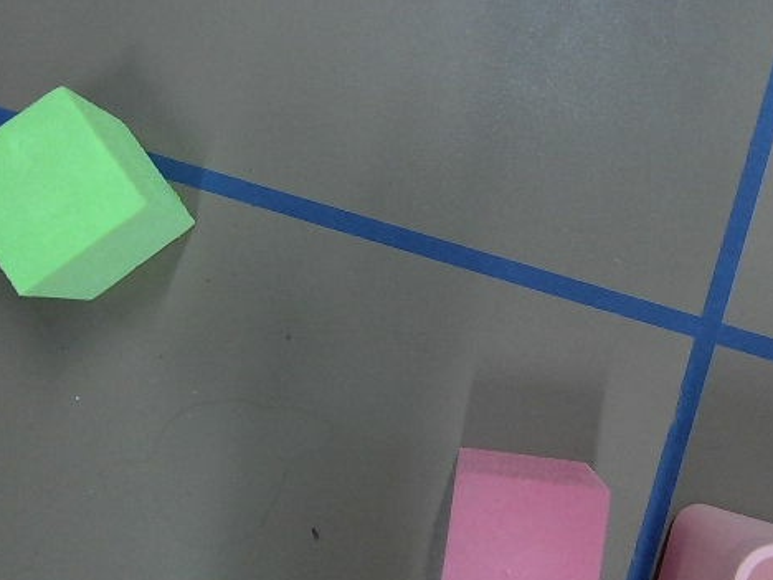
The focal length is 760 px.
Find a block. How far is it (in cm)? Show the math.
Location: (60, 190)
Endpoints: (9, 121), (121, 277)
Span in pixels = √((121 - 9)² + (277 - 121)²) = 192 px
Real span ≈ 8.0 cm
Distance from the camera = focal length × real span / span in pixels = 760 × 8.0 / 192 = 31.7 cm
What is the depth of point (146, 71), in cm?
36.4
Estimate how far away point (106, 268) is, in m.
0.332
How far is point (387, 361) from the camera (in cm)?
35.5
